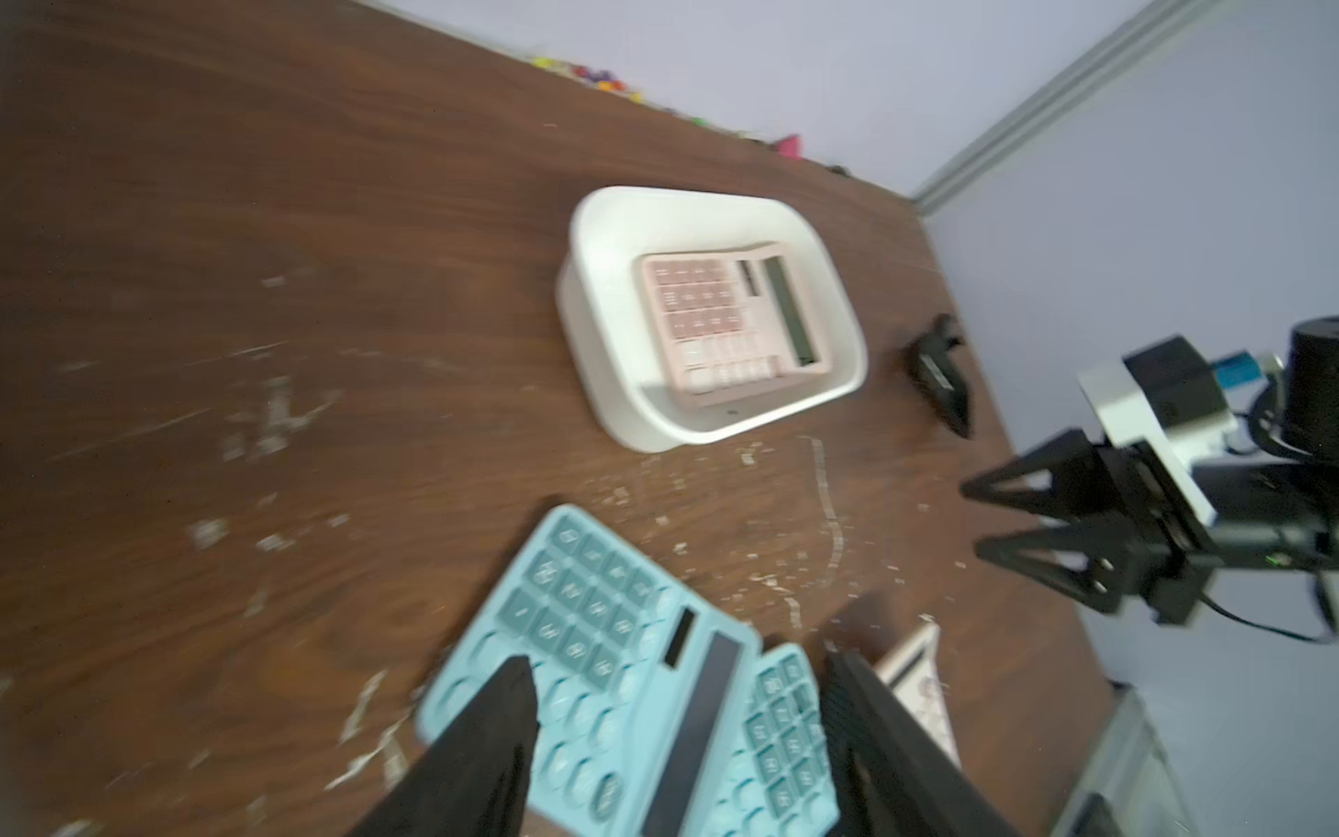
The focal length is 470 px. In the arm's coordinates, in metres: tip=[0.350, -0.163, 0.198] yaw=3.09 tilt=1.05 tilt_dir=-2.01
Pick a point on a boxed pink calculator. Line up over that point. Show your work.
Boxed pink calculator: at (704, 306)
Where the gripper would land: (473, 670)
Offset right in the picture ~ 0.120 m
Offset up in the picture ~ 0.234 m
Picture right, in the arm's axes = (cos(yaw), sin(yaw)) = (cos(3.09), sin(3.09)) = (-0.999, 0.052)
Picture up, in the arm's axes = (-sin(yaw), cos(yaw)) = (-0.052, -0.999)
Move = offset right * picture right + offset up * picture up = 0.120 * (-0.999, 0.052) + 0.234 * (-0.052, -0.999) = (-0.132, -0.228) m
Target = tip + move = (0.350, -0.163) + (-0.132, -0.228) = (0.218, -0.391) m
Length of the move = sqrt((-0.132)**2 + (-0.228)**2) = 0.263 m
Lined up to begin with (within 0.02 m)? 0.263 >= 0.02, so no
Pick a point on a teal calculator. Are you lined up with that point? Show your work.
Teal calculator: at (648, 667)
Where the gripper would land: (473, 670)
Offset right in the picture ~ 0.084 m
Offset up in the picture ~ 0.000 m
Picture right, in the arm's axes = (cos(yaw), sin(yaw)) = (cos(3.09), sin(3.09)) = (-0.999, 0.052)
Picture up, in the arm's axes = (-sin(yaw), cos(yaw)) = (-0.052, -0.999)
Move = offset right * picture right + offset up * picture up = 0.084 * (-0.999, 0.052) + 0.000 * (-0.052, -0.999) = (-0.084, 0.004) m
Target = tip + move = (0.350, -0.163) + (-0.084, 0.004) = (0.266, -0.159) m
Length of the move = sqrt((-0.084)**2 + 0.004**2) = 0.084 m
Lined up (within 0.02 m)? 0.084 >= 0.02, so no
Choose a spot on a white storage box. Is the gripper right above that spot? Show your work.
White storage box: at (630, 222)
Where the gripper would land: (473, 670)
Offset right in the picture ~ 0.044 m
Offset up in the picture ~ 0.255 m
Picture right, in the arm's axes = (cos(yaw), sin(yaw)) = (cos(3.09), sin(3.09)) = (-0.999, 0.052)
Picture up, in the arm's axes = (-sin(yaw), cos(yaw)) = (-0.052, -0.999)
Move = offset right * picture right + offset up * picture up = 0.044 * (-0.999, 0.052) + 0.255 * (-0.052, -0.999) = (-0.057, -0.252) m
Target = tip + move = (0.350, -0.163) + (-0.057, -0.252) = (0.293, -0.415) m
Length of the move = sqrt((-0.057)**2 + (-0.252)**2) = 0.258 m
Lined up (within 0.02 m)? 0.258 >= 0.02, so no
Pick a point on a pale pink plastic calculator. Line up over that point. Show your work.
Pale pink plastic calculator: at (741, 338)
Where the gripper would land: (473, 670)
Offset right in the picture ~ 0.155 m
Offset up in the picture ~ 0.217 m
Picture right, in the arm's axes = (cos(yaw), sin(yaw)) = (cos(3.09), sin(3.09)) = (-0.999, 0.052)
Picture up, in the arm's axes = (-sin(yaw), cos(yaw)) = (-0.052, -0.999)
Move = offset right * picture right + offset up * picture up = 0.155 * (-0.999, 0.052) + 0.217 * (-0.052, -0.999) = (-0.166, -0.209) m
Target = tip + move = (0.350, -0.163) + (-0.166, -0.209) = (0.184, -0.372) m
Length of the move = sqrt((-0.166)**2 + (-0.209)**2) = 0.267 m
Lined up to begin with (within 0.02 m)? 0.267 >= 0.02, so no
